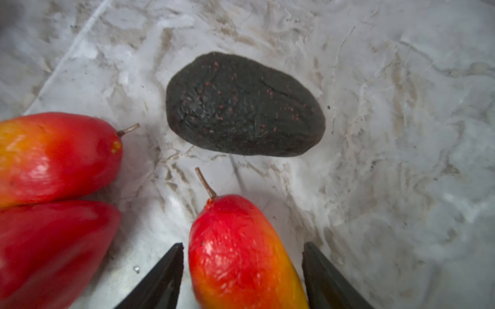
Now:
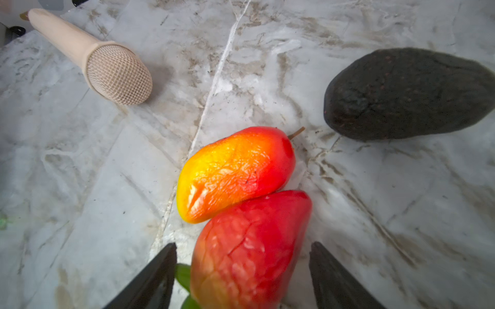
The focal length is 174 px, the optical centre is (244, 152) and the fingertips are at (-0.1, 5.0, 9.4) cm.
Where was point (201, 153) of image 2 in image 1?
out of view
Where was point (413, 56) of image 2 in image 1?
[238, 69]
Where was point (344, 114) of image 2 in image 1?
[175, 119]
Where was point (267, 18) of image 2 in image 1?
out of view
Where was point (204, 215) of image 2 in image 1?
out of view
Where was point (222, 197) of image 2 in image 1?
out of view
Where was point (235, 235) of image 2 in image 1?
out of view
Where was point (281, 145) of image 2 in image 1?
[94, 144]
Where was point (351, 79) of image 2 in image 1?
[178, 80]
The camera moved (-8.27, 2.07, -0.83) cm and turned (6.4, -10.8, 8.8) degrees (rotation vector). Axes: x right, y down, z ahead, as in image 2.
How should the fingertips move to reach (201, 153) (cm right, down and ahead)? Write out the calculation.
Match in image 1: out of view, so can't triangulate
Depth by eye: about 10.8 cm
Right of the camera = (x - centre x) * depth / focal length = (201 - 244) * 10.8 / 174 = -2.7 cm
Down from the camera = (y - centre y) * depth / focal length = (153 - 152) * 10.8 / 174 = 0.1 cm
Offset = (right, down, depth) - fingertips = (-2.7, 0.1, 10.8) - (-0.1, 5.0, 9.4) = (-2.6, -4.9, 1.4) cm
Would the fingertips close on that exact spot? no
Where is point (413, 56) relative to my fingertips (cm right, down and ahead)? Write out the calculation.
Match in image 1: (238, 69)
Lens distortion: small
Corrected for the turn = (238, 69) rotated by (-6.4, 10.8, -8.8) degrees = (260, 91)
Disparity in x = 260 - 413 = -153 px
Pixels from centre = 260 - 244 = 16 px
Depth = (focal length * move right - pixels from centre * move ahead) / disparity = (174 * (-8.27) - 16 * (-0.83)) / (-153) = (-1438.98 - (-13.28)) / (-153) = -1425.7 / (-153) = 9.3 cm
Right of the camera: about 9.1 cm
Down from the camera: about -4.8 cm
Offset = (right, down, depth) - fingertips = (9.1, -4.8, 9.3) - (-0.1, 5.0, 9.4) = (9.2, -9.8, -0.1) cm
Would the fingertips close on that exact spot? no
